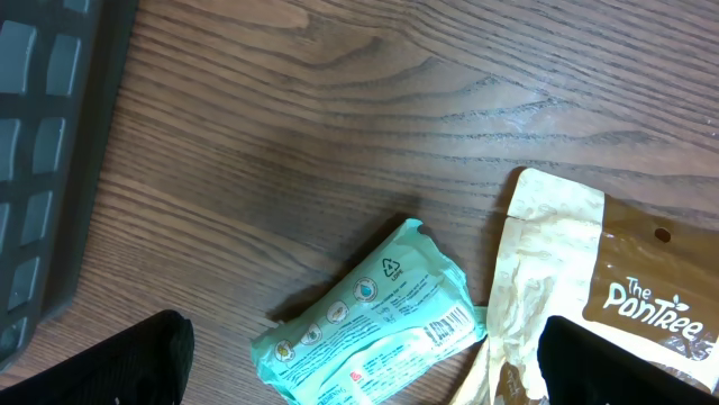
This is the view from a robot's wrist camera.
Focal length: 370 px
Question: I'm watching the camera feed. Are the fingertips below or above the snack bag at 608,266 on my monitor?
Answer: below

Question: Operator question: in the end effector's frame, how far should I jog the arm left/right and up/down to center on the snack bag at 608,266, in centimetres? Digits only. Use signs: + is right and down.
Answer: 11.8, 3.0

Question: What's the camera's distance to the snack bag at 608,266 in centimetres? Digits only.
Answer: 17.1

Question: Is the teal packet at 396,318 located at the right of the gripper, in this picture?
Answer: yes

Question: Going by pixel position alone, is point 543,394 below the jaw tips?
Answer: yes

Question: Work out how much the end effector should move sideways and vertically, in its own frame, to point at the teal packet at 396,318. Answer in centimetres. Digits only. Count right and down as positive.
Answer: 1.9, 6.7

